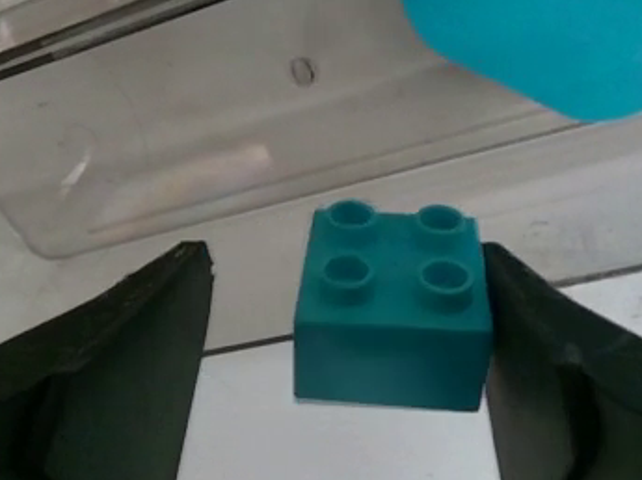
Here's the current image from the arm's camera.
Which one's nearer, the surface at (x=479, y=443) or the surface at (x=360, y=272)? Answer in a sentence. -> In this photo, of the surface at (x=479, y=443) and the surface at (x=360, y=272), the one closer to the camera is the surface at (x=360, y=272).
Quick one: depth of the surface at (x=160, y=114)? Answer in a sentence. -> The surface at (x=160, y=114) is at a depth of 8.1 inches.
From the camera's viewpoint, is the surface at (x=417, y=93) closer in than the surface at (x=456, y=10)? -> No.
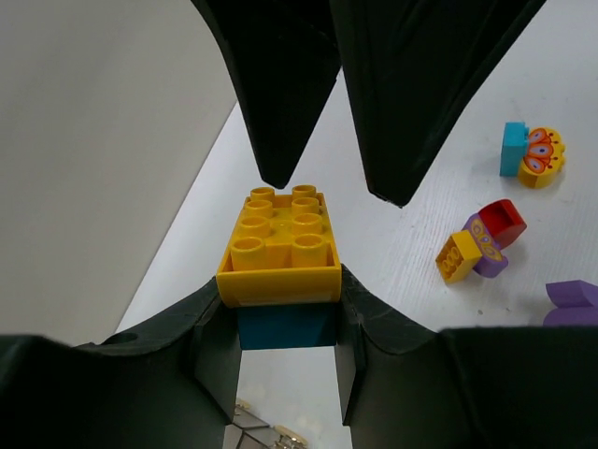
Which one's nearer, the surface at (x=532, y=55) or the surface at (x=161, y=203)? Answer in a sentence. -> In this photo, of the surface at (x=532, y=55) and the surface at (x=161, y=203), the one closer to the camera is the surface at (x=532, y=55).
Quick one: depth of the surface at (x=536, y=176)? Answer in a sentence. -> The surface at (x=536, y=176) is at a depth of 15.7 inches.
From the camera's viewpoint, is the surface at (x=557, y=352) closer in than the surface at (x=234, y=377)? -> Yes.
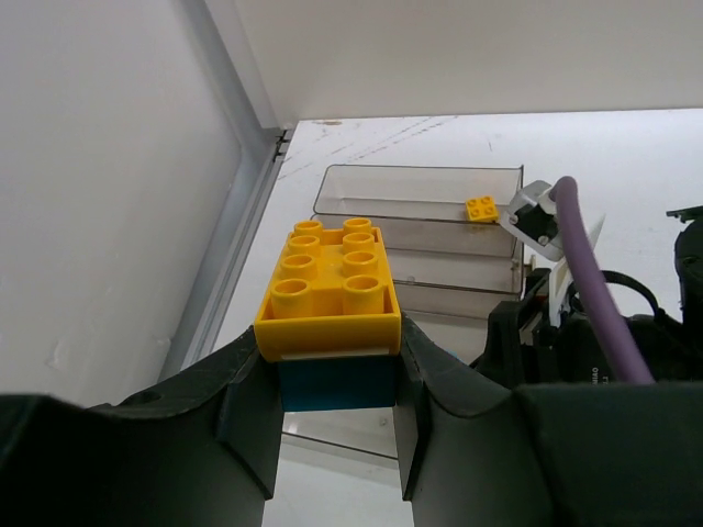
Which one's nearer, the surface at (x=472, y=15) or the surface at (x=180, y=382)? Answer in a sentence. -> In this photo, of the surface at (x=472, y=15) and the surface at (x=180, y=382), the one closer to the camera is the surface at (x=180, y=382).
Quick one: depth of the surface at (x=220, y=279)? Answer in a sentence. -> The surface at (x=220, y=279) is at a depth of 21.9 inches.
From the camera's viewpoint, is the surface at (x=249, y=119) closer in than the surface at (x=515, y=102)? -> No.
